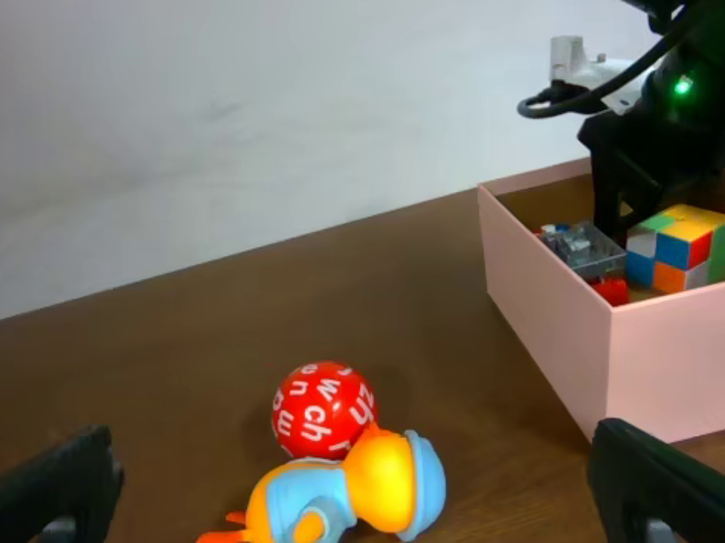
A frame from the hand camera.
Question: Estimate how far from the lens the surface at (208, 397) is. Roughly is fine. Reply in plain English.
Answer: The depth is 40 cm.

Question: The surface at (596, 386) is how far from the camera? Roughly is fine. Reply in plain English.
Answer: Roughly 26 cm.

Question: Can you tell how far the surface at (602, 49) is from the camera? Roughly is fine. Reply in plain English.
Answer: The camera is 61 cm from the surface at (602, 49).

Question: Let me know the depth of the surface at (295, 58). Roughly is fine. Reply in plain English.
Answer: It's roughly 55 cm from the lens.

Question: Estimate how far the surface at (208, 397) lies from the surface at (538, 469) in the physical scene. Roughly is fine. Reply in plain English.
Answer: Roughly 25 cm.

Question: I want to know how far the surface at (354, 189) is from the camera. Roughly is fine. Reply in plain English.
Answer: The surface at (354, 189) sits about 63 cm away.

Question: Find the distance between the surface at (596, 386) and the surface at (295, 58). Roughly is fine. Reply in plain English.
Answer: Around 46 cm.

